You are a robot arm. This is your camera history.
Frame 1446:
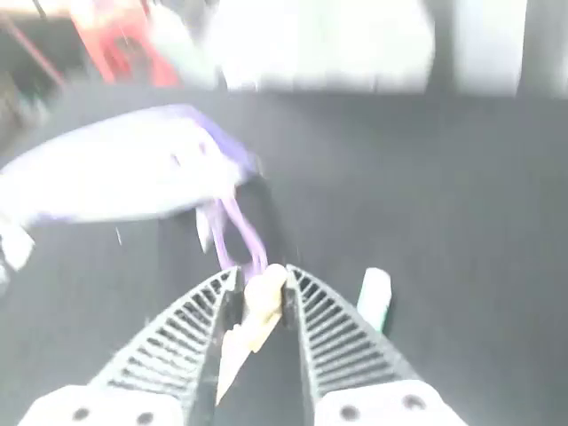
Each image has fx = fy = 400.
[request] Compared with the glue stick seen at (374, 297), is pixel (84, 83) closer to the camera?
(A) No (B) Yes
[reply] A
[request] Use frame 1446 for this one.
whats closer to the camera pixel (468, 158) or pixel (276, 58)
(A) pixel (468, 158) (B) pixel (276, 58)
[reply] A
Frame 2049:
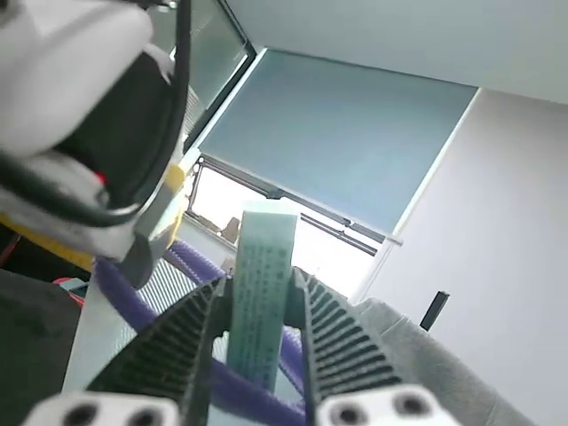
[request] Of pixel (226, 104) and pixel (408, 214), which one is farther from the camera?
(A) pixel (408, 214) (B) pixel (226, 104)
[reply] B
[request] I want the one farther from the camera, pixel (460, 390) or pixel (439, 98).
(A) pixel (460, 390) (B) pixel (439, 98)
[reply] B
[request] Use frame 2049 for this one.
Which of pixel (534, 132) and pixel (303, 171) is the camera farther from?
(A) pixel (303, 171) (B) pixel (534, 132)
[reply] A
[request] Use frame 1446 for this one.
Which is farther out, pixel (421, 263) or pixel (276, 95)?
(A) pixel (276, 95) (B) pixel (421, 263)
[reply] A
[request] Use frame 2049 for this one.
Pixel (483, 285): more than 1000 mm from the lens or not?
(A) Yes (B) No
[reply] A
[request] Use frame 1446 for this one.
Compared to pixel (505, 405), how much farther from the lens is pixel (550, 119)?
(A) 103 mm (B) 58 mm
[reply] A
